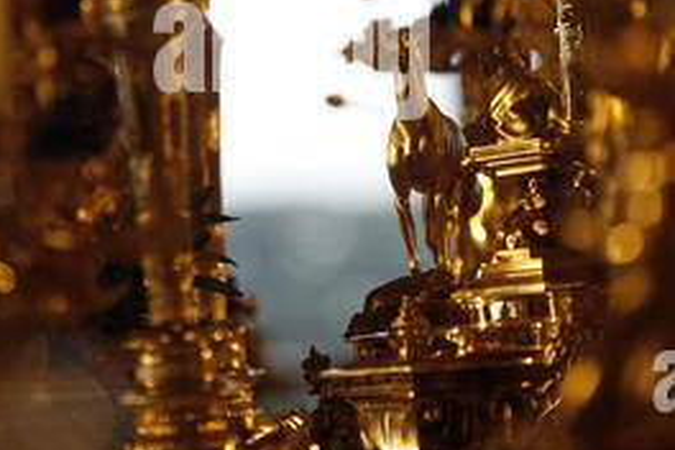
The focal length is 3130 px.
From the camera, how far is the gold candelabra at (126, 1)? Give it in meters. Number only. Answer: 1.866
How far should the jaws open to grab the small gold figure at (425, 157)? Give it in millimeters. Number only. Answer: 57
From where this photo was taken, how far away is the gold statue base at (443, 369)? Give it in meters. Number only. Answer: 2.057
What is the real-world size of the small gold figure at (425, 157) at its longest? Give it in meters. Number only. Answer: 0.182
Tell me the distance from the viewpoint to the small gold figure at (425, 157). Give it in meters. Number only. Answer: 2.162
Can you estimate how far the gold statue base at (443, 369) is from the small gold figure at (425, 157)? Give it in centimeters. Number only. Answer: 17.2
